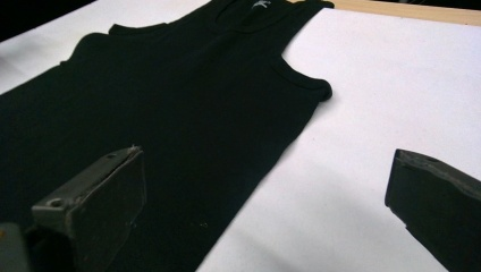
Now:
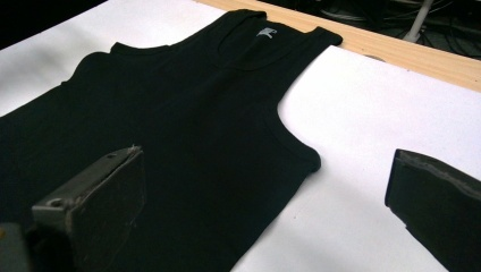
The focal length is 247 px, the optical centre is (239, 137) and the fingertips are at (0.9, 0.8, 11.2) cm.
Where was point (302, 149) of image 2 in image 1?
[311, 82]
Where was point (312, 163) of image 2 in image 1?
[324, 89]
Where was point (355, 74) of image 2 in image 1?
[352, 25]
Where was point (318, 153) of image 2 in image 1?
[328, 82]
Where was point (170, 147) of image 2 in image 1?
[178, 97]
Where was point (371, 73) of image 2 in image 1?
[367, 23]
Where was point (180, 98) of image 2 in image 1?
[183, 59]
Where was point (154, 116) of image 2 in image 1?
[158, 75]
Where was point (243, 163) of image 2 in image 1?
[254, 101]
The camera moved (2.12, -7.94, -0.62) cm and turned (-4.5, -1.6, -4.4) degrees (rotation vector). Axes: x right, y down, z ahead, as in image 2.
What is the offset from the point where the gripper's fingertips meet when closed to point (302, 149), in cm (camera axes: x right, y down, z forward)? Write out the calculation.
Same point in image 1: (311, 82)
Lens distortion: small
Corrected for the turn = (311, 82) rotated by (4.5, 1.6, 4.4) degrees = (325, 67)
Shift in y = 67 − 149 = -82 px
Pixels from centre = 67 − 137 = -70 px
Depth = (focal length × move down − pixels from centre × move ahead) / shift = (247 × (-7.94) − (-70) × (-0.62)) / (-82) = (-1961.18 − 43.4) / (-82) = -2004.58 / (-82) = 24.4 cm
Right of the camera = (x − centre x) × depth / focal length = (302 − 239) × 24.4 / 247 = 6.2 cm
Down from the camera = (y − centre y) × depth / focal length = (149 − 137) × 24.4 / 247 = 1.2 cm
Offset = (right, down, depth) − fingertips = (6.2, 1.2, 24.4) − (0.9, 0.8, 11.2) = (5.3, 0.4, 13.2) cm
Between the fingers? no
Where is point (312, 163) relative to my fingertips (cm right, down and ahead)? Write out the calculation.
Same point in image 1: (324, 89)
Lens distortion: small
Corrected for the turn = (324, 89) rotated by (4.5, 1.6, 4.4) degrees = (338, 75)
Shift in y = 75 − 163 = -88 px
Pixels from centre = 75 − 137 = -62 px
Depth = (focal length × move down − pixels from centre × move ahead) / shift = (247 × (-7.94) − (-62) × (-0.62)) / (-88) = (-1961.18 − 38.44) / (-88) = -1999.62 / (-88) = 22.7 cm
Right of the camera = (x − centre x) × depth / focal length = (312 − 239) × 22.7 / 247 = 6.7 cm
Down from the camera = (y − centre y) × depth / focal length = (163 − 137) × 22.7 / 247 = 2.4 cm
Offset = (right, down, depth) − fingertips = (6.7, 2.4, 22.7) − (0.9, 0.8, 11.2) = (5.8, 1.6, 11.5) cm
Between the fingers? no
